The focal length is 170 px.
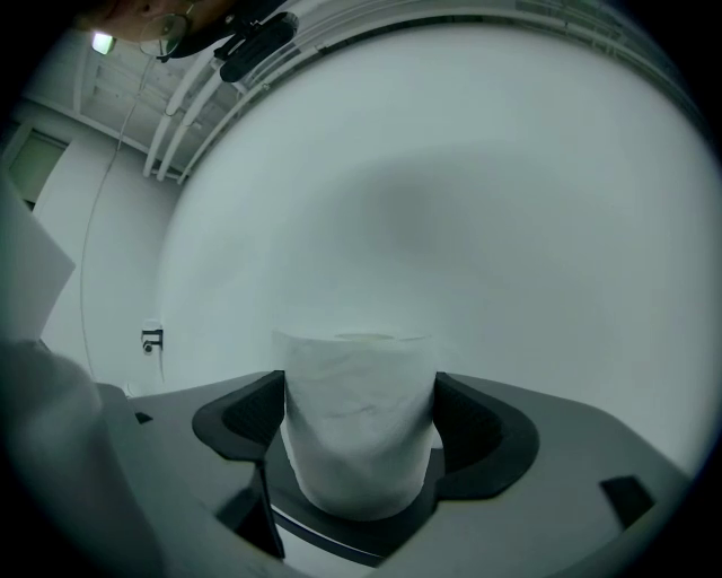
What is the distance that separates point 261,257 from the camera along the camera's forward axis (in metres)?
0.234

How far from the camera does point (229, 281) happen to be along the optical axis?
0.854 ft

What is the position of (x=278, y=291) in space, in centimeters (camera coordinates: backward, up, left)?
(-20.6, -0.4, 10.5)

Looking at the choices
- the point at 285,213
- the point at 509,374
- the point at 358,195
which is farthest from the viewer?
the point at 285,213

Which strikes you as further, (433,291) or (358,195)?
(358,195)

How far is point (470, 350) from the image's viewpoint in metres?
0.119

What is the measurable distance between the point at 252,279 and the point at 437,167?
0.287 metres

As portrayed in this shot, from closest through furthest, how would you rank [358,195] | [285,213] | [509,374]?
[509,374] → [358,195] → [285,213]

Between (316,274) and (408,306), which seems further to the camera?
(316,274)

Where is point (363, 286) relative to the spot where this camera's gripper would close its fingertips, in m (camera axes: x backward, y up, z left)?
(-0.057, 0.055, -0.010)

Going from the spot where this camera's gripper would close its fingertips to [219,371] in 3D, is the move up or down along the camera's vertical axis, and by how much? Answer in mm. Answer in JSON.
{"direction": "down", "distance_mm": 97}

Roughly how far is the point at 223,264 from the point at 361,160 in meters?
0.303

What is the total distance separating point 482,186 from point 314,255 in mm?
196

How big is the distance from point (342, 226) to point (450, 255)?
118 millimetres

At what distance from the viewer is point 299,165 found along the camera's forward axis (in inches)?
9.71

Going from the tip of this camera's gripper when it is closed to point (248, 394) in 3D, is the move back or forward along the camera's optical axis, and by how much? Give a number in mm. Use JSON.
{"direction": "back", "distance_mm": 57}

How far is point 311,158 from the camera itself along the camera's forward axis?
9.36 inches

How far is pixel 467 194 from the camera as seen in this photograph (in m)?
0.138

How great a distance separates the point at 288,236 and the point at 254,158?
0.347 metres

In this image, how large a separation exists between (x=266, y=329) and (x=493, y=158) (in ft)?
1.113

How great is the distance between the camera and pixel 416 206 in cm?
15.6

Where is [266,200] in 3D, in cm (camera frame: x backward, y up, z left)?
(-26.1, 15.7, 16.6)

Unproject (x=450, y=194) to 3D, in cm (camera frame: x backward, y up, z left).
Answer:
(-14.5, 9.3, -9.0)

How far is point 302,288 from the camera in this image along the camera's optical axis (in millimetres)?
191

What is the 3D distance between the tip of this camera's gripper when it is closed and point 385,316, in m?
0.060

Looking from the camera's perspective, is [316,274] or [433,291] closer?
[433,291]

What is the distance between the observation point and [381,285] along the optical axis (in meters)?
0.157
